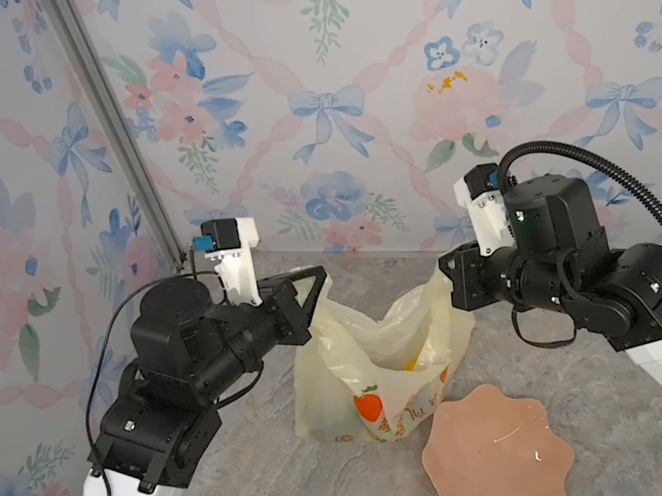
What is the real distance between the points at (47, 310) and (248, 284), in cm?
48.4
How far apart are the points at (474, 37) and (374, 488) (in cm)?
80.5
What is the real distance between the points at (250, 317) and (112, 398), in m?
0.66
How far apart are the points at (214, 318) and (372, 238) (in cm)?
83.5
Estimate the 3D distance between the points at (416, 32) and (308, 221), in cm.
48.4
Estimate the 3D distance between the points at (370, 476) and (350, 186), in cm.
61.4
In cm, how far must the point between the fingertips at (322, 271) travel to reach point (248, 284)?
10.9
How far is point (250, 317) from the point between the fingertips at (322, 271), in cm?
12.0
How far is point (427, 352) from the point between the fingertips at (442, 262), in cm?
16.3
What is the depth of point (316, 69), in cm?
94.4
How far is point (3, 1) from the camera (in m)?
0.73
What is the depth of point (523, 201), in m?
0.45
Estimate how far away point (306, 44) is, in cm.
91.5
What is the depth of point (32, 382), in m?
0.77
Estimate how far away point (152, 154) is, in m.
1.07
